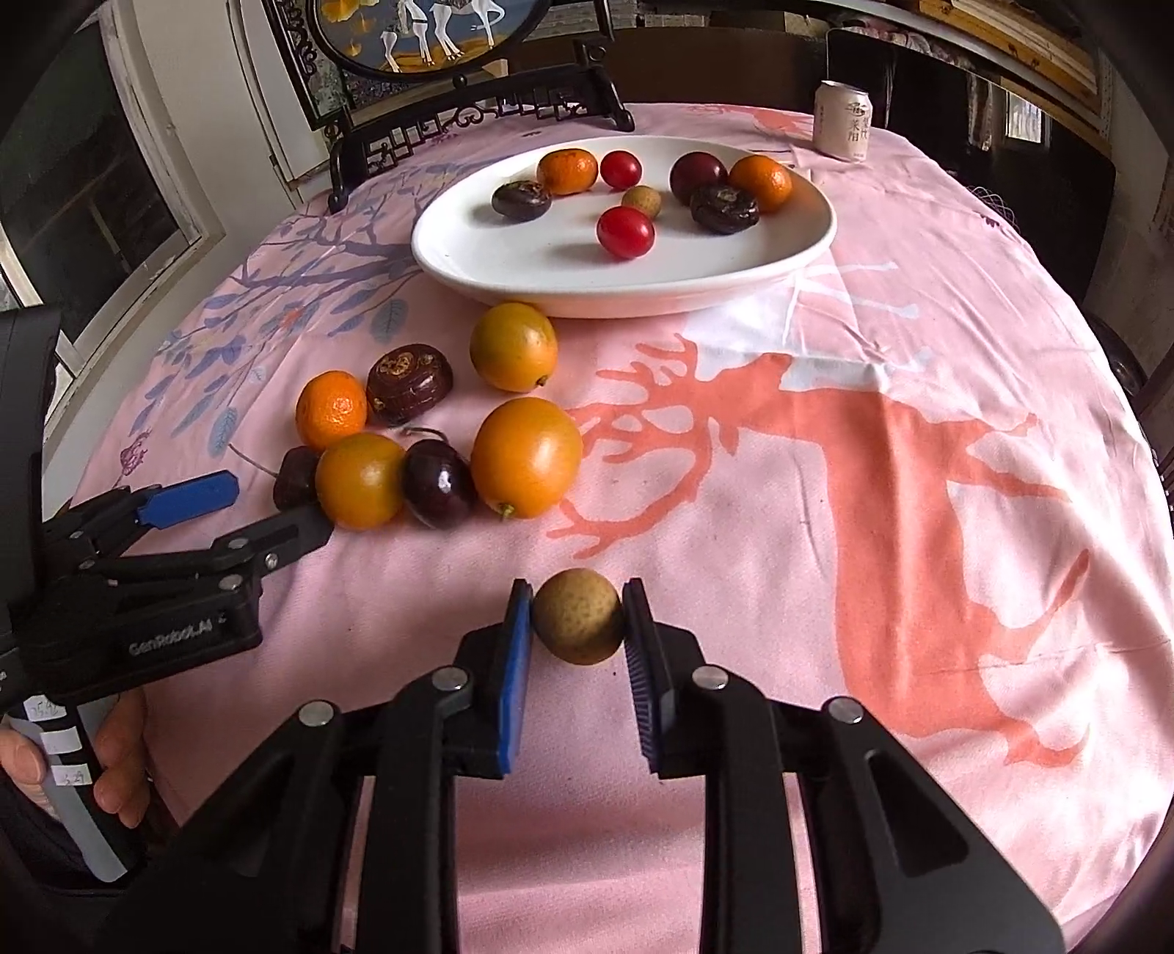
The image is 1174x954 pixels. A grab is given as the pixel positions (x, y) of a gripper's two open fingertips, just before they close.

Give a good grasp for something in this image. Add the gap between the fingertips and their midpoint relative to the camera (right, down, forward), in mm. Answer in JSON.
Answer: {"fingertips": [[454, 539], [600, 409]], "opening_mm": 71, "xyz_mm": [-18, -3, 158]}

